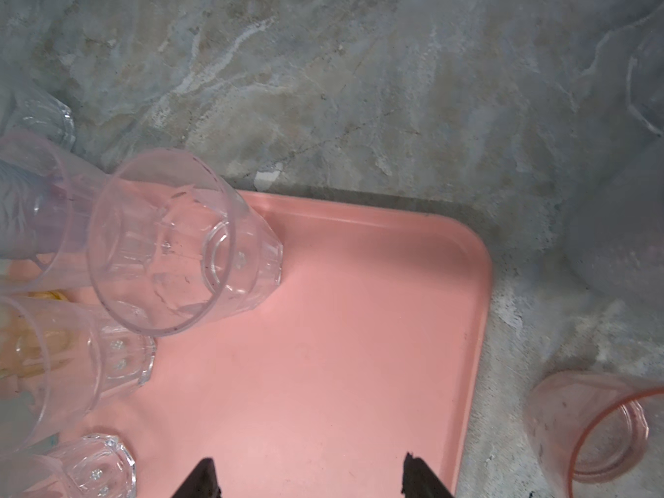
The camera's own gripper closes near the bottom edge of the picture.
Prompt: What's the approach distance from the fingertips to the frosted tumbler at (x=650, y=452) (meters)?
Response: 0.061 meters or so.

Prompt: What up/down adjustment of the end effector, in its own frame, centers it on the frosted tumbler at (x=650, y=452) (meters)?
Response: It's 0.066 meters down in the gripper's frame.

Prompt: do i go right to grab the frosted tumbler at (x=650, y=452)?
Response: Yep

